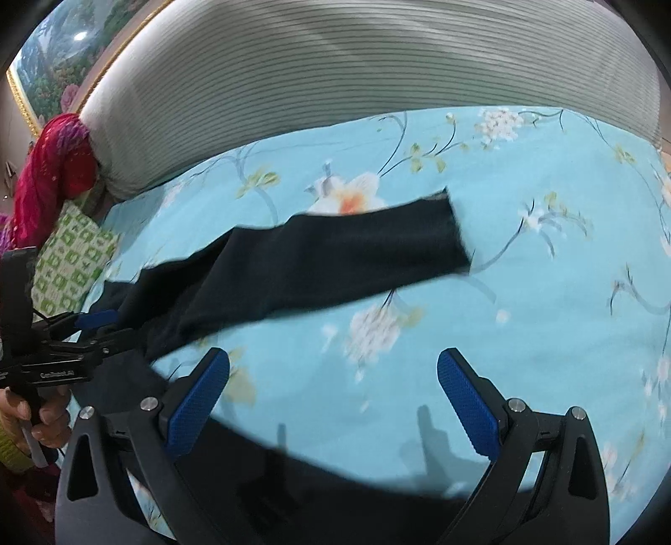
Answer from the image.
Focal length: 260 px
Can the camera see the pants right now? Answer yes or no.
Yes.
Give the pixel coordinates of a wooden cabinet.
The camera can't see the wooden cabinet from here.
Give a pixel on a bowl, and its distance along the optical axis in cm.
No bowl in view, so I can't say.
